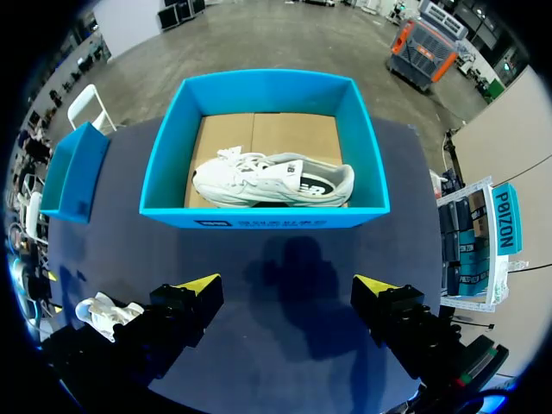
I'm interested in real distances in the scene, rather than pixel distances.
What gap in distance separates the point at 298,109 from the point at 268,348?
0.553m

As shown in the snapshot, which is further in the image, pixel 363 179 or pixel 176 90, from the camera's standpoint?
pixel 176 90

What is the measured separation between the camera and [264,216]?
23.2 cm

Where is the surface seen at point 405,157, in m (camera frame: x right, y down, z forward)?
(0.343, -0.159, 0.432)

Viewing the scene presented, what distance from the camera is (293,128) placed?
407mm

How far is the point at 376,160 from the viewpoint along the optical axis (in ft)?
0.844

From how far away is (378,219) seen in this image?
1.247 ft

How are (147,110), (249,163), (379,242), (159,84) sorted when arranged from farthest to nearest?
(159,84)
(147,110)
(379,242)
(249,163)

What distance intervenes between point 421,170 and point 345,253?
1.181 feet

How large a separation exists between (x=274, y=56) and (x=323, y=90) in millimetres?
2046

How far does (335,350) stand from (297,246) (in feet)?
0.844

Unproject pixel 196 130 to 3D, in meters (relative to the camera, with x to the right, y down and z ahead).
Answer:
(-0.227, -0.202, 0.377)

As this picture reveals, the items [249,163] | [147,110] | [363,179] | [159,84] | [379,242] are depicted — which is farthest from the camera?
[159,84]

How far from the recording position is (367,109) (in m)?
1.470

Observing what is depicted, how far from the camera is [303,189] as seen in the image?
0.328 metres

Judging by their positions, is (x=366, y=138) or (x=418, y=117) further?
(x=418, y=117)

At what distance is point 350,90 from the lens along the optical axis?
309 mm

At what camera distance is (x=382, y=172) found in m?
0.251

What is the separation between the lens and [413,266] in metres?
0.362

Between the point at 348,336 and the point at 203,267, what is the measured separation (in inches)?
13.51

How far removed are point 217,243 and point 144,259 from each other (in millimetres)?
200

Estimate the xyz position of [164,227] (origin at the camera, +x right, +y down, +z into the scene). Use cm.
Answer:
(-27.5, 3.4, 33.6)

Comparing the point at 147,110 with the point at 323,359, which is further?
the point at 147,110
